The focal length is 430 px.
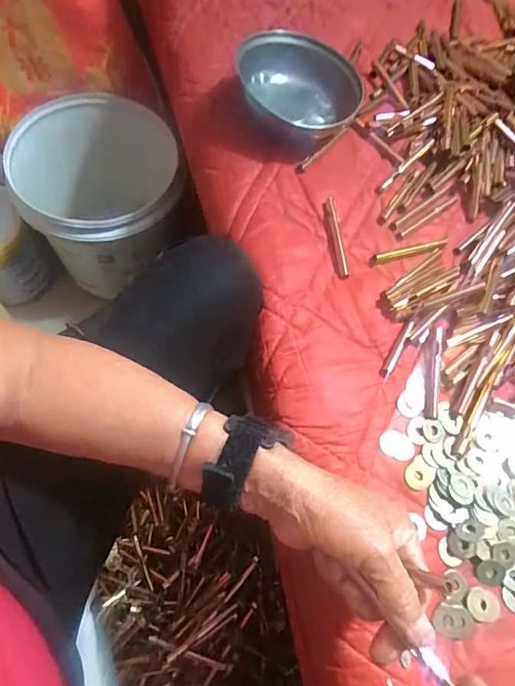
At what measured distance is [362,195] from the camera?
0.475 meters

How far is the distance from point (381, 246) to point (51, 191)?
0.754 meters

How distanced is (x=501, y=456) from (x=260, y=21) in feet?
1.964

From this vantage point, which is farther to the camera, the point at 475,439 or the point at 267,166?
the point at 267,166

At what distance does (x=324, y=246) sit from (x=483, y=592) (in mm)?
333

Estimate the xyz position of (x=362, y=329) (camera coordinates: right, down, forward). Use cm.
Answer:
(10.1, -1.3, 41.2)

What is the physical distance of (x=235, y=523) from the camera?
608 millimetres

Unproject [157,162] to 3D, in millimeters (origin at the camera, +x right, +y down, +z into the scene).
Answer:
(-189, -341, 811)

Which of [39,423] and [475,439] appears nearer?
[39,423]

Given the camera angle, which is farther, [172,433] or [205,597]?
[205,597]

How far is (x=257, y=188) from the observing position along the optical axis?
45.4 cm

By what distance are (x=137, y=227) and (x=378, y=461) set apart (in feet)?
1.589

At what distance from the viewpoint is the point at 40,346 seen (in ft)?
0.959

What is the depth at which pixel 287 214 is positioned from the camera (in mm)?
440

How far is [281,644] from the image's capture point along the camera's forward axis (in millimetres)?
566

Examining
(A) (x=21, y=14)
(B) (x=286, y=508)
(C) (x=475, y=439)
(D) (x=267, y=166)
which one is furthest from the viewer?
(A) (x=21, y=14)

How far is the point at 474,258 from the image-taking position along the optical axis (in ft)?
1.480

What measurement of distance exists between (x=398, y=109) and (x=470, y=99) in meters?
0.088

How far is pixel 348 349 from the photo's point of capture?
40.2 cm

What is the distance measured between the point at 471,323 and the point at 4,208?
2.562ft

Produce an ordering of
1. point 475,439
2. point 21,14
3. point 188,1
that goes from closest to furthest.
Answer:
1. point 475,439
2. point 188,1
3. point 21,14

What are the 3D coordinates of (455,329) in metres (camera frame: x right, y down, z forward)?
(0.191, -0.013, 0.414)

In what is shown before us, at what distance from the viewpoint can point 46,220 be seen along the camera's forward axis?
640 mm
